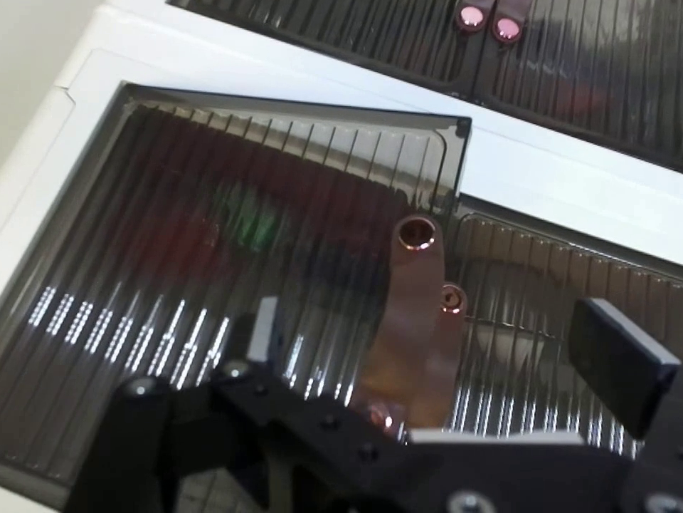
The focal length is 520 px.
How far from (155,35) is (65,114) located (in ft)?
0.24

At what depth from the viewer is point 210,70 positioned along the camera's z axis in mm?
312

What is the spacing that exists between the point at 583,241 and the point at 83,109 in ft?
0.96

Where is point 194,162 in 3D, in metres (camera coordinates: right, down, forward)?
(-0.082, -0.052, 0.290)

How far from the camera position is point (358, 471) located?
0.08 meters

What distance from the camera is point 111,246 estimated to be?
10.54 inches

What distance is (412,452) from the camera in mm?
86

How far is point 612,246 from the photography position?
0.974ft

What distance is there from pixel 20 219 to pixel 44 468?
12.3 cm

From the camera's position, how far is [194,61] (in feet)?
1.03

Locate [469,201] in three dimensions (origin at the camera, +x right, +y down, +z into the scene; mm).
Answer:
(72, -31, 298)

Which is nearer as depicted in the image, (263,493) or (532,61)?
(263,493)

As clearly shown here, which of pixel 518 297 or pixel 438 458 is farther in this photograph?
pixel 518 297

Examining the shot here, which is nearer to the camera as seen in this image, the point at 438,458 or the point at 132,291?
the point at 438,458

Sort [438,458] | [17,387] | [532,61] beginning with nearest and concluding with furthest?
[438,458]
[17,387]
[532,61]

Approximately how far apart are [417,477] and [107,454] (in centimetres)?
5.3

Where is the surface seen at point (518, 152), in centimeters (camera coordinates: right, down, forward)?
(10.4, -6.1, 31.1)

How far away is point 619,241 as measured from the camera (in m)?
0.30

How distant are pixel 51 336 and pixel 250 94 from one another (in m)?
0.17

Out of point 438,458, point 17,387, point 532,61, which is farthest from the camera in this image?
point 532,61

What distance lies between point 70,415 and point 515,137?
28.1 cm

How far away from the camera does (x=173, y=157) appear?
29.0 centimetres

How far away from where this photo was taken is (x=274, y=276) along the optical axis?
0.896ft
